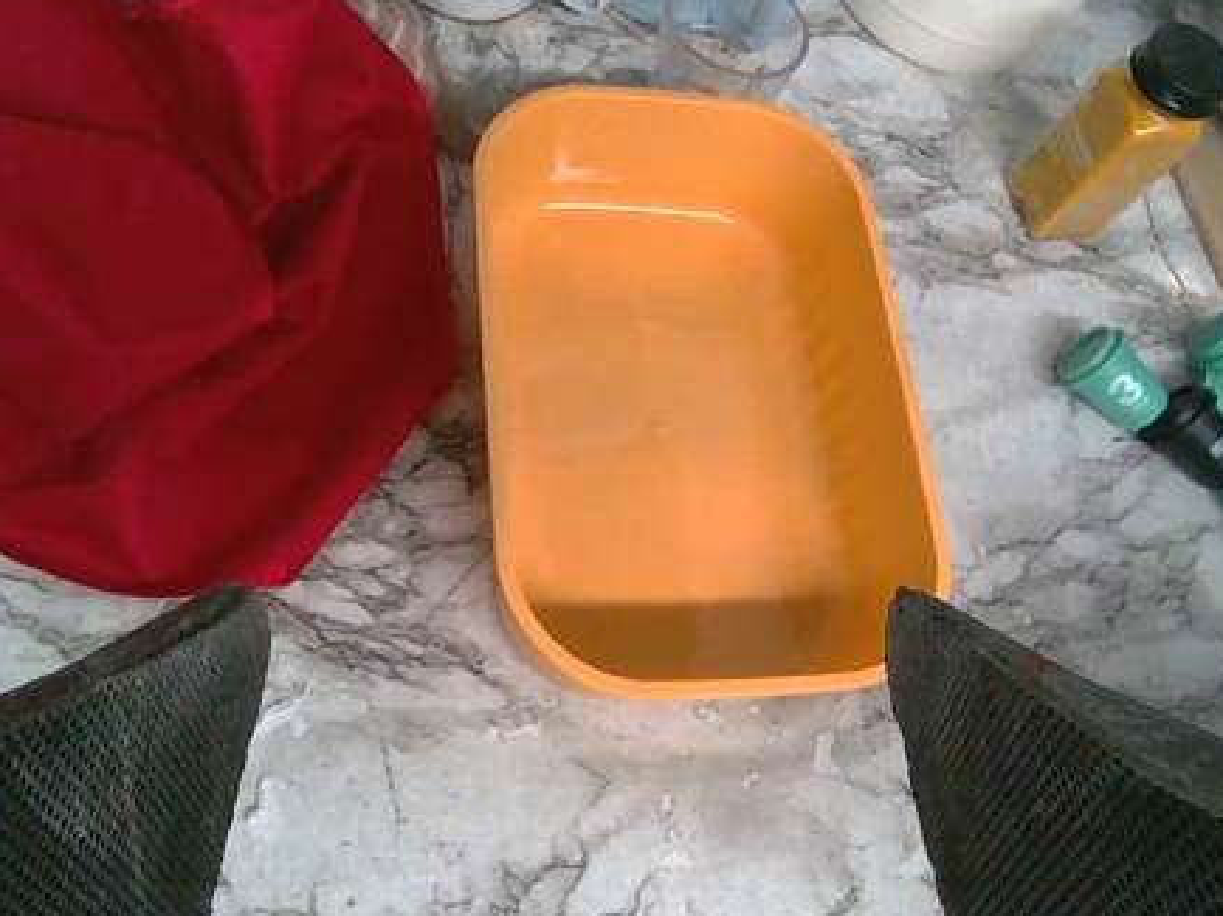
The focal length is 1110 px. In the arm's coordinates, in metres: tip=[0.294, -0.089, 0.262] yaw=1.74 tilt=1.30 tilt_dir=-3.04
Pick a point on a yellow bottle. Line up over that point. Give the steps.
Yellow bottle: at (1131, 128)
Going straight down, the gripper lands at: (396, 823)
Error right in the image ≈ 0.293 m
Error up in the image ≈ 0.289 m
Image right, in the arm's axes = (cos(yaw), sin(yaw)) = (cos(1.74), sin(1.74)) = (-0.168, 0.986)
Image up, in the arm's axes = (-sin(yaw), cos(yaw)) = (-0.986, -0.168)
Move = error right × image right + error up × image up = 0.293 × (-0.168, 0.986) + 0.289 × (-0.986, -0.168) = (-0.334, 0.240) m
New position = tip + move = (0.294, -0.089) + (-0.334, 0.240) = (-0.040, 0.151) m
Distance to move = √((-0.334)² + 0.240²) = 0.411 m
Lined up already (within 0.02 m)? 0.411 ≥ 0.02, so no
